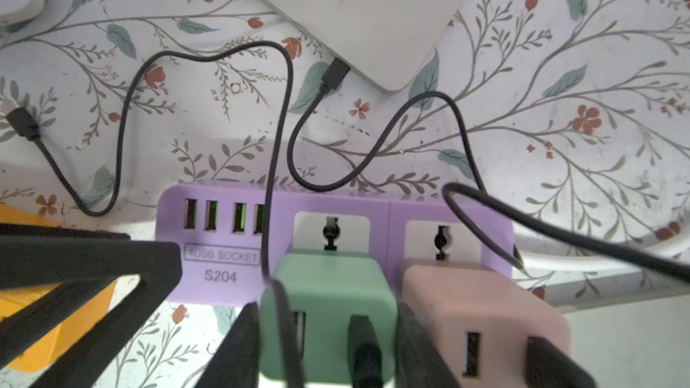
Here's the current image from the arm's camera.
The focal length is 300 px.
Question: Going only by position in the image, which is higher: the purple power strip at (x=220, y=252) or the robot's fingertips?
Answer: The purple power strip at (x=220, y=252)

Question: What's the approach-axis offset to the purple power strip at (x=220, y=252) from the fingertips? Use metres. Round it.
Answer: ~0.04m

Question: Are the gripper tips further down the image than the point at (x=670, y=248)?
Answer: Yes

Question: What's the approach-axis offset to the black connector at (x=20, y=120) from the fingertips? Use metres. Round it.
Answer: ~0.09m

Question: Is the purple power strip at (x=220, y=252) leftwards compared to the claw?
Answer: Yes

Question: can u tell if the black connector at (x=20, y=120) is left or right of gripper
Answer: Left

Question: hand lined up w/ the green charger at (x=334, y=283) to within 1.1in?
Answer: Yes

